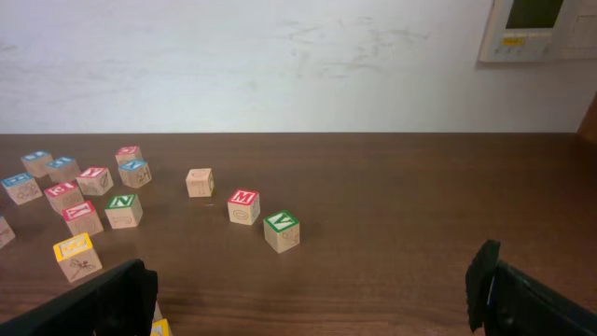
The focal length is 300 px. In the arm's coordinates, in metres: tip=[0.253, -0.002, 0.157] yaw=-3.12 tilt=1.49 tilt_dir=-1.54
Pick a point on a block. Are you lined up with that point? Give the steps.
Block: pixel (77, 259)
Spot straight below the gripper: below the image
Error right in the image ≈ -0.224 m
Error up in the image ≈ 0.149 m
Image right, in the arm's axes = (cos(yaw), sin(yaw)) = (cos(-3.12), sin(-3.12)) = (-1.000, -0.022)
Image up, in the arm's axes = (-sin(yaw), cos(yaw)) = (0.022, -1.000)
Move = error right × image right + error up × image up = -0.224 × (-1.000, -0.022) + 0.149 × (0.022, -1.000) = (0.227, -0.144) m
Goal = tip + move = (0.253, -0.002) + (0.227, -0.144) = (0.480, -0.146) m
Distance to move = √(0.227² + (-0.144)²) = 0.269 m
Lined up (within 0.02 m)? 0.269 ≥ 0.02, so no
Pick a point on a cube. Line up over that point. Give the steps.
Cube: pixel (243, 206)
Spot straight below the gripper: below the image
Error right in the image ≈ -0.068 m
Error up in the image ≈ 0.230 m
Image right, in the arm's axes = (cos(yaw), sin(yaw)) = (cos(-3.12), sin(-3.12)) = (-1.000, -0.022)
Image up, in the arm's axes = (-sin(yaw), cos(yaw)) = (0.022, -1.000)
Move = error right × image right + error up × image up = -0.068 × (-1.000, -0.022) + 0.230 × (0.022, -1.000) = (0.073, -0.229) m
Goal = tip + move = (0.253, -0.002) + (0.073, -0.229) = (0.326, -0.231) m
Distance to move = √(0.073² + (-0.229)²) = 0.240 m
Already lined up (within 0.02 m)? 0.240 ≥ 0.02, so no
